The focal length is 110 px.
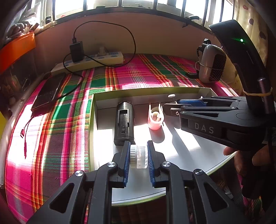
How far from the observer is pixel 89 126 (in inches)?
4.37

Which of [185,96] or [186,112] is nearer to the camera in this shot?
[186,112]

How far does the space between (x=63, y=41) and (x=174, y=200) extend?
20.64 inches

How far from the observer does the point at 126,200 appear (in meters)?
0.091

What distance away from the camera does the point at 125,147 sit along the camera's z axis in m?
0.104

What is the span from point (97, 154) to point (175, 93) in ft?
0.535

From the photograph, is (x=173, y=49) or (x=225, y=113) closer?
(x=225, y=113)

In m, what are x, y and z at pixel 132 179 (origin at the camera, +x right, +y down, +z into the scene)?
(-0.006, 0.074, 0.109)

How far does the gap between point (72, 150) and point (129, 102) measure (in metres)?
0.110

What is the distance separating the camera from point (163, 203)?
0.091 m

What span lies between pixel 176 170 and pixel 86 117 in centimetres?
15.3

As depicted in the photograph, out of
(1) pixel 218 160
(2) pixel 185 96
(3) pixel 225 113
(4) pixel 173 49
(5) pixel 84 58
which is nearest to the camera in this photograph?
(3) pixel 225 113

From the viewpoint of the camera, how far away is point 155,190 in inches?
4.00

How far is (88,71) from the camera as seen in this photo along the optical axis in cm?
27.6

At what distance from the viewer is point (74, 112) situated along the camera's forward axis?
16.8 cm

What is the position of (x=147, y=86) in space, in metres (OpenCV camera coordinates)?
(0.020, -0.069, 0.231)

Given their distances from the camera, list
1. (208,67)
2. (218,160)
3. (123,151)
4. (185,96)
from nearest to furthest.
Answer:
(123,151) → (218,160) → (185,96) → (208,67)

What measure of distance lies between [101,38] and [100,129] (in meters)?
0.380

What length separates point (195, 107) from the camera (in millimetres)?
104

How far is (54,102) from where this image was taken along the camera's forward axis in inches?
7.11

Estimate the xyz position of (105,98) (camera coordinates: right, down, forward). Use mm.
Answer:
(-52, -30, 159)

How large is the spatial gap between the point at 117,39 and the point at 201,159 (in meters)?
0.466

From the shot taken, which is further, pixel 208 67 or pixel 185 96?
pixel 208 67
